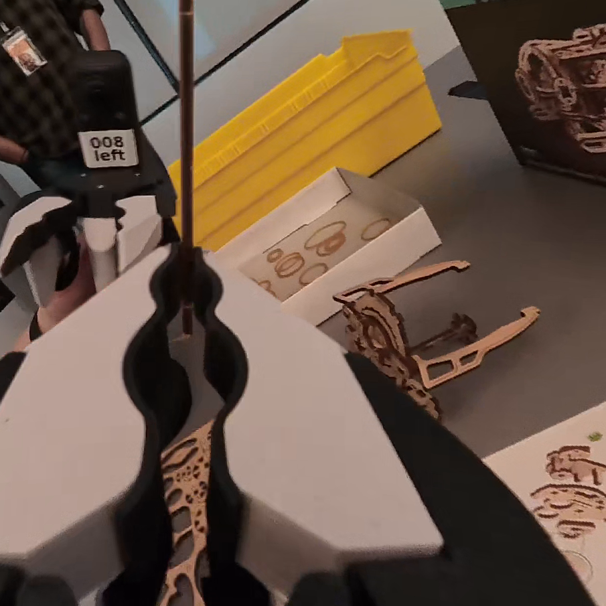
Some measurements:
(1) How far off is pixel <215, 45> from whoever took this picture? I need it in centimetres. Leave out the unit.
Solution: 272.8
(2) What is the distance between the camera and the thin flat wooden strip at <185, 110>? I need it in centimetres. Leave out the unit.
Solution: 12.9
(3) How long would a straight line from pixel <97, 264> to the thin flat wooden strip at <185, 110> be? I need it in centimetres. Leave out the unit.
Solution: 22.3
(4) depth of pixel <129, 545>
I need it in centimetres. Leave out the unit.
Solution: 6.9
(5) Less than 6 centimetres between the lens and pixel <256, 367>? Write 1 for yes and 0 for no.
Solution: 0
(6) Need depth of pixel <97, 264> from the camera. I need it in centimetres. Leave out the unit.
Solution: 32.5
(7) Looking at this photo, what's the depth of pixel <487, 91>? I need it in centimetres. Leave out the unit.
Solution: 40.7
